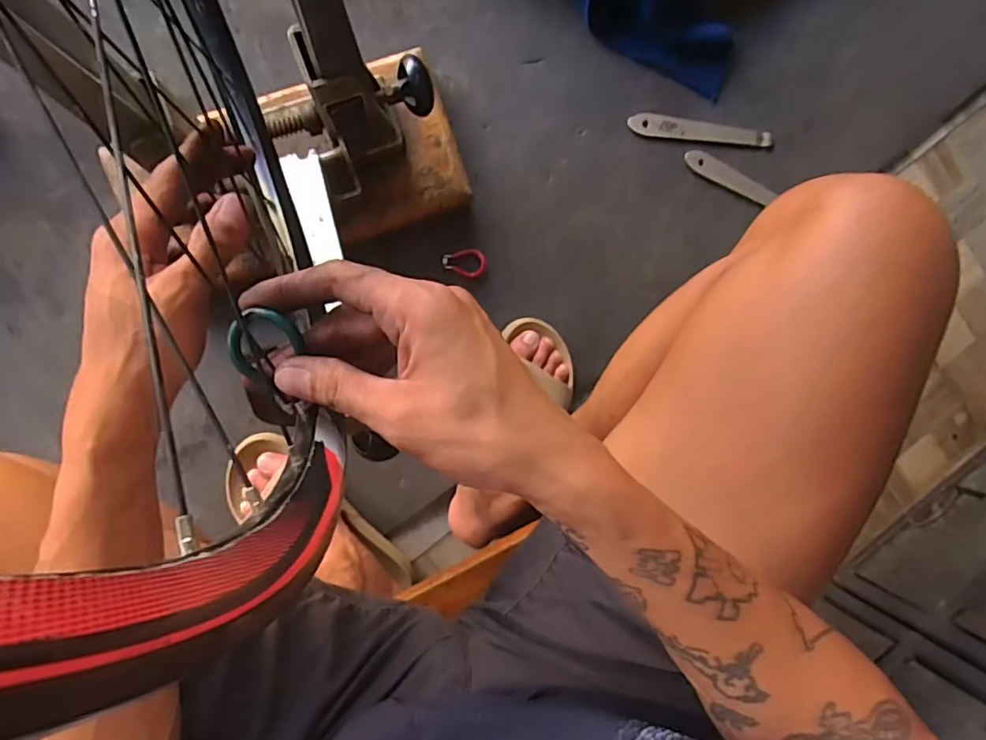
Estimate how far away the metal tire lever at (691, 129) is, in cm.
74.3
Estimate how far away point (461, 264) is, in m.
0.712
